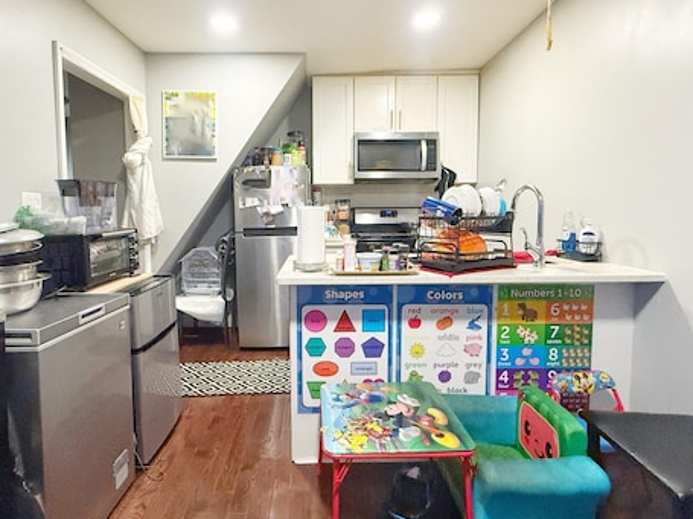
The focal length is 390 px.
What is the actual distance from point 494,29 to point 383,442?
279 cm

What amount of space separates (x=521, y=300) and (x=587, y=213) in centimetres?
80

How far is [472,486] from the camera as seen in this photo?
4.59 feet

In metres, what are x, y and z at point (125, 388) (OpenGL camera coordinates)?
(-0.90, -0.52, -1.57)

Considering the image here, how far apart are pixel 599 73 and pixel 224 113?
2.47 meters

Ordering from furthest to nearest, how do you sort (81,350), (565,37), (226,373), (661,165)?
(226,373) → (565,37) → (661,165) → (81,350)

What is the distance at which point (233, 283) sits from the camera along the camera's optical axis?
3533mm

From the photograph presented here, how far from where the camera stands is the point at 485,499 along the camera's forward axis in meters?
1.38

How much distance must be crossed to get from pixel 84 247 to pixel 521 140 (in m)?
2.83

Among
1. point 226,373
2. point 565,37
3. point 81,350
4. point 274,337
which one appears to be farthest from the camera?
point 274,337

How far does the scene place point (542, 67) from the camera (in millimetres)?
2554

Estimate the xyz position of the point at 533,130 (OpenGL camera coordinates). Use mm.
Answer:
(1260, 890, -2717)

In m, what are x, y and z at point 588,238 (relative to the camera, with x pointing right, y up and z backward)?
(1.21, 0.12, -2.07)

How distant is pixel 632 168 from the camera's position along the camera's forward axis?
188 centimetres

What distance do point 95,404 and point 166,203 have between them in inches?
81.1

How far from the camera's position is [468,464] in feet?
4.38

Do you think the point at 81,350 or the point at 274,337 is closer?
the point at 81,350

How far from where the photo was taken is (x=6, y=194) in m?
1.64

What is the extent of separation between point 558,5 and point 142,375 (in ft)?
9.94

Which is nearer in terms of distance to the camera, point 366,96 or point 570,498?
point 570,498

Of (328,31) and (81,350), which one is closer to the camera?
(81,350)

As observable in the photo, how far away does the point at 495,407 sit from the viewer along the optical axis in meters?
1.75

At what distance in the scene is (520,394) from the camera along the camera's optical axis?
5.80 feet
